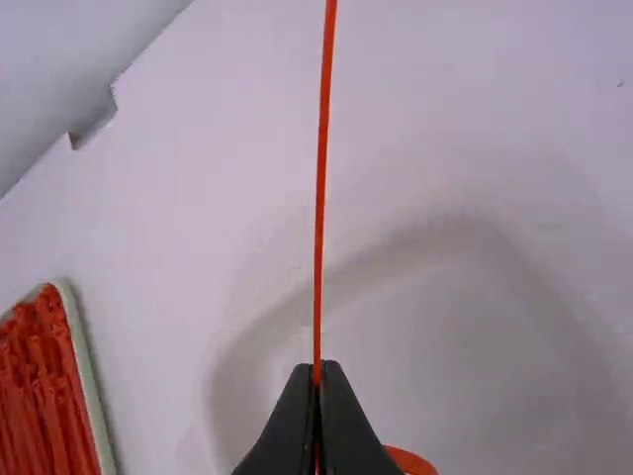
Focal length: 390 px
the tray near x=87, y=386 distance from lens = 29.3 centimeters
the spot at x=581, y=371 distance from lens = 16.8 centimeters
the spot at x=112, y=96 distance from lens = 35.4 centimeters
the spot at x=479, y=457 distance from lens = 18.3 centimeters
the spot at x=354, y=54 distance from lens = 24.7 centimeters
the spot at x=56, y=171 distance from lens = 37.3 centimeters
